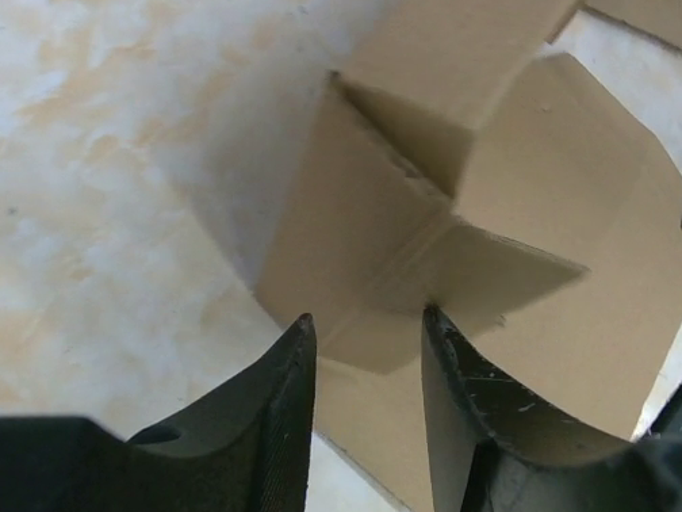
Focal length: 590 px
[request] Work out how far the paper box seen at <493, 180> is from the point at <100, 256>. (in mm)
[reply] Roughly 176 millimeters.
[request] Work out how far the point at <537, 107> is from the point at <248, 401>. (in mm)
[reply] Roughly 261 millimeters.
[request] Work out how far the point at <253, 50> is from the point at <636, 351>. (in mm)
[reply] Roughly 241 millimeters.
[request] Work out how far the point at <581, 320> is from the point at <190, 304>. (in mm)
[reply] Roughly 189 millimeters.
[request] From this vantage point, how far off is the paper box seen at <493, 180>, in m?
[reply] Somewhere near 0.279 meters.
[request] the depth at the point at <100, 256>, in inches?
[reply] Roughly 8.1 inches from the viewpoint.
